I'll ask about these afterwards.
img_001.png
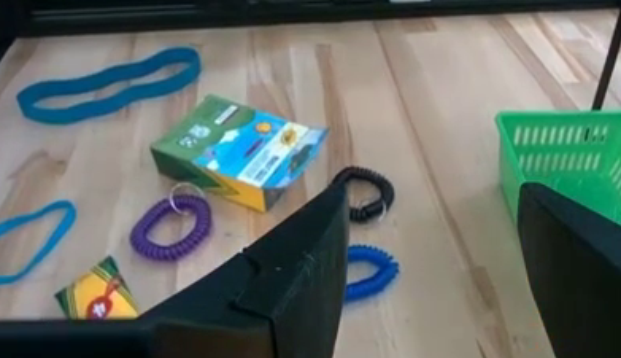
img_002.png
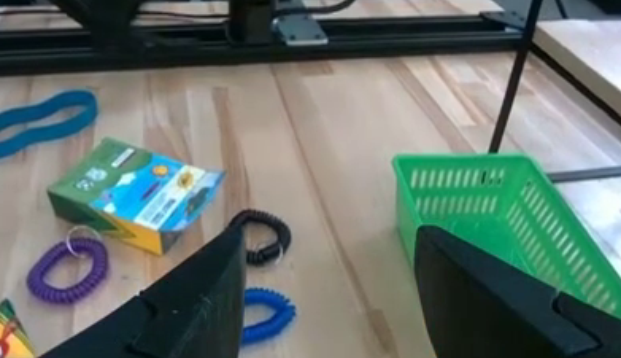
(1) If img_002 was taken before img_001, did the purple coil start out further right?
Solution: no
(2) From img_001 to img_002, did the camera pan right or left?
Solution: right
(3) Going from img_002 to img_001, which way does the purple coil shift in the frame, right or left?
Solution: right
